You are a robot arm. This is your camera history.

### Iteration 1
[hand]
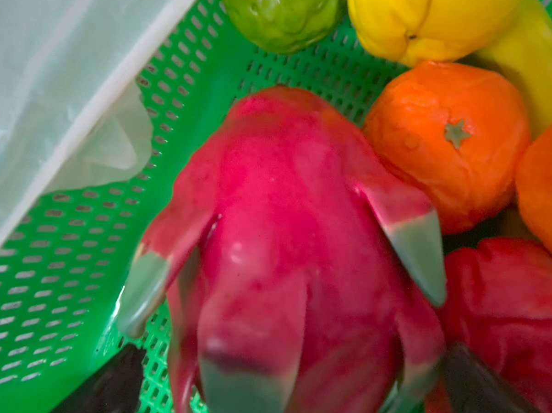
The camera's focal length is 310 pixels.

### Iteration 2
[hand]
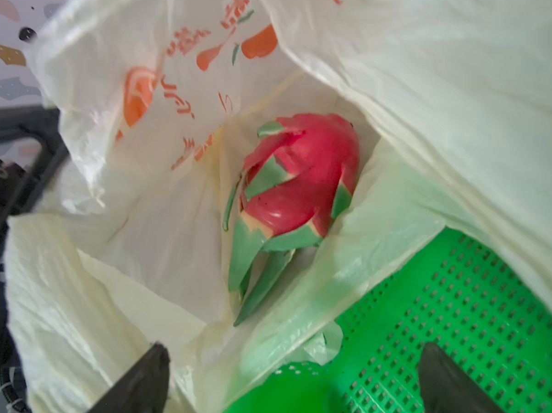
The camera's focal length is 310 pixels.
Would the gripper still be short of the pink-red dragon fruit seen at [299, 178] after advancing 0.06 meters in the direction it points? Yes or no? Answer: Yes.
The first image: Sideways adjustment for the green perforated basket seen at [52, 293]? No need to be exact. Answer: 0.12 meters to the left, roughly.
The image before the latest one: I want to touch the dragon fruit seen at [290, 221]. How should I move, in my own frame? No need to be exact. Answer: Head 0.00 meters to the left, 0.04 meters up and 0.00 meters forward.
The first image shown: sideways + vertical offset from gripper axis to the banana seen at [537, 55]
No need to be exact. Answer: Shift 0.10 meters to the right and 0.08 meters up.
